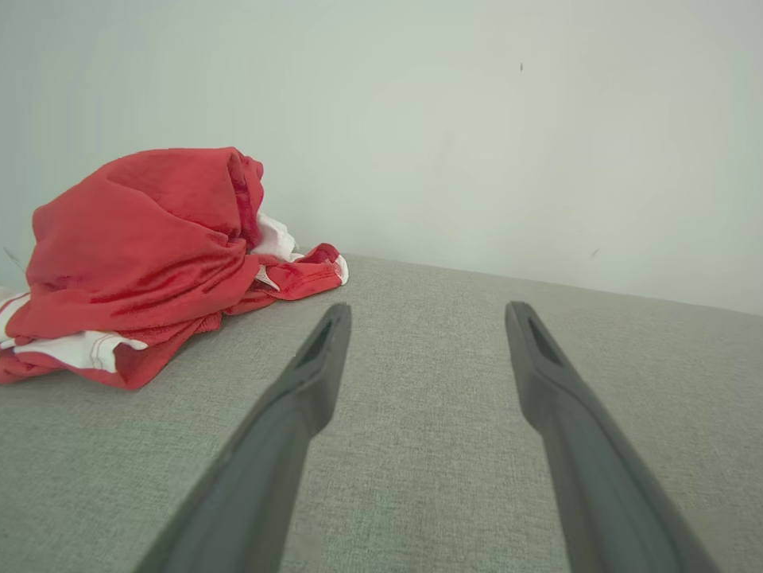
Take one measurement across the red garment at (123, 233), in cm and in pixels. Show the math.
True size ≈ 13.0 cm
Edge pixels: (93, 174), (180, 344)
Size in the image = sqrt((180 - 93)^2 + (344 - 174)^2) = 191 px
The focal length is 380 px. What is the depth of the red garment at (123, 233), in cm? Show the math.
Distance = focal length * true size / size in the image = 380 * 13.0 / 191 = 25.9 cm
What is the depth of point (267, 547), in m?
0.060
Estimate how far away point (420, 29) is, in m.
0.508
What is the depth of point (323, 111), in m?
0.561
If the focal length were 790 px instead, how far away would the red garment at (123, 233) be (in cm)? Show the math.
Distance = focal length * true size / size in the image = 790 * 13.0 / 191 = 53.8 cm
